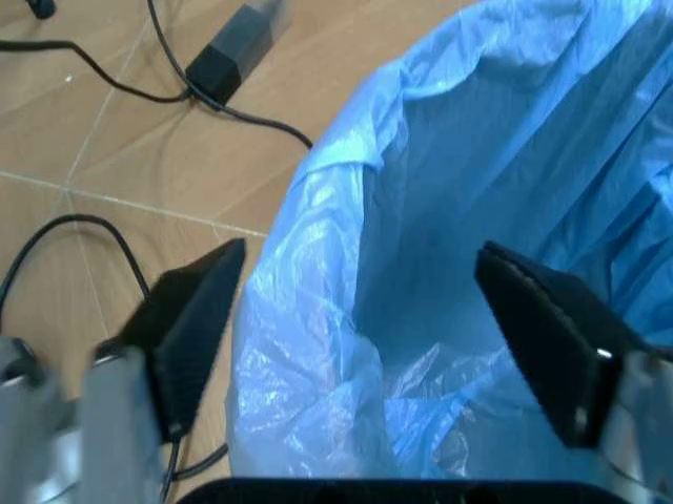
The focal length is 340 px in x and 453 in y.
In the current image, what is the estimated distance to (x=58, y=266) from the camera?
1.292 feet

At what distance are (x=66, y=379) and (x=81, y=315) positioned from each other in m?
0.053

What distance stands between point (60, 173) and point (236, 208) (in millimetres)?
238

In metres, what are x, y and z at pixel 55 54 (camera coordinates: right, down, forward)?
(-0.425, -0.228, 0.510)

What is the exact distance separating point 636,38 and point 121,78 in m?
0.574

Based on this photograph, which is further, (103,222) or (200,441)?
(103,222)

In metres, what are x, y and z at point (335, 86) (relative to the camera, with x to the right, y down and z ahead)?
(0.000, -0.179, 0.482)

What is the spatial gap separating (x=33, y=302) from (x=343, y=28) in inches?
19.06

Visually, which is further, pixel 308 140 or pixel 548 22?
pixel 308 140

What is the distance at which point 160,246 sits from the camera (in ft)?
1.313

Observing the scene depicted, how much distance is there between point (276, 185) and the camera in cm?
42.7

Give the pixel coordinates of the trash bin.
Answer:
(484, 198)

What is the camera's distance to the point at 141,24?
20.81 inches

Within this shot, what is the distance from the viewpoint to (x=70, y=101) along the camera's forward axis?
477mm

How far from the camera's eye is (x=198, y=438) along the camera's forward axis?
1.084 ft

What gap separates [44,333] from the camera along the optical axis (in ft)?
1.203

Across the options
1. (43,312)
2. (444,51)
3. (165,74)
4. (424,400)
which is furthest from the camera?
(165,74)

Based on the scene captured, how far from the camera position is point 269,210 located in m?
0.414
